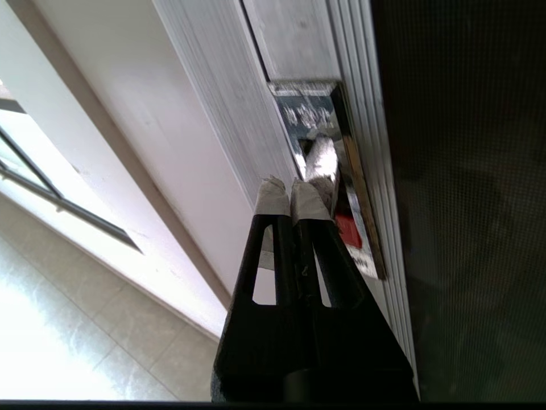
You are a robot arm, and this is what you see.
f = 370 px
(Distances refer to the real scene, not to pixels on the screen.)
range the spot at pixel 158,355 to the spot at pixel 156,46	1.66 m.
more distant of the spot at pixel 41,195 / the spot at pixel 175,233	The spot at pixel 41,195.
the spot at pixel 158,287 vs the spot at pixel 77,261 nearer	The spot at pixel 158,287.
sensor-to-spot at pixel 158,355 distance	1.78 m.
